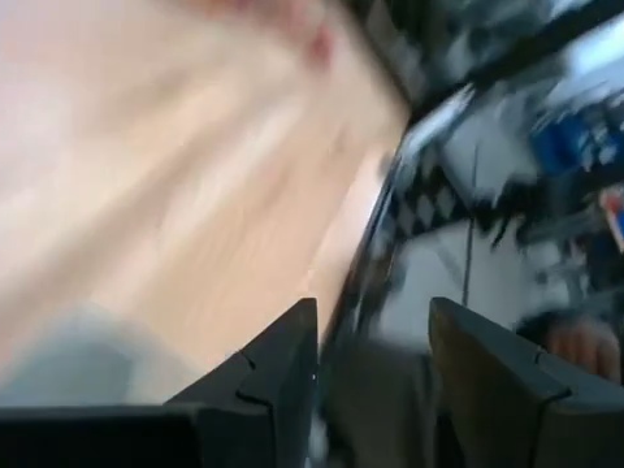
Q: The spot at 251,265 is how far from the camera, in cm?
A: 31.7 cm.
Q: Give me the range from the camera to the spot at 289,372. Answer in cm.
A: 7.0 cm.
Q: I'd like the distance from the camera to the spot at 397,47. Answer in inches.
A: That's 29.0 in.
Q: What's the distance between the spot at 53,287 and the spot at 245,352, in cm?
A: ~17.6 cm
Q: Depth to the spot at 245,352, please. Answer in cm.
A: It's 7.5 cm away.
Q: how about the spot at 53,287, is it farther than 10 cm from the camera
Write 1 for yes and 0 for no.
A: 1
